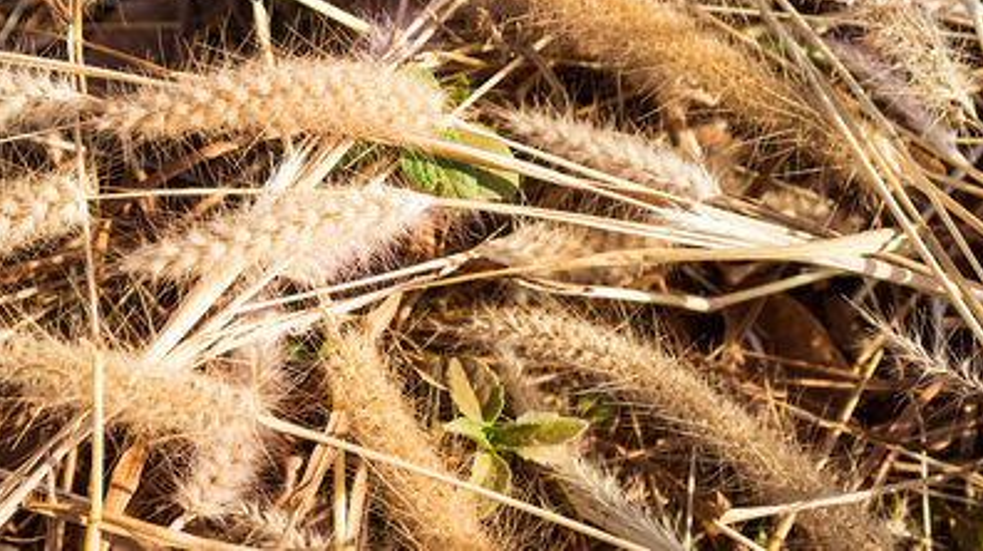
Prompt: How long is it, the grass plume at x=284, y=103?
Response: 71 mm

Prompt: I want to know how far the green leaf at x=460, y=172 is from the camera.
Response: 292 mm

Prompt: How far back from the lens is the grass plume at x=284, y=103?
Response: 263 mm

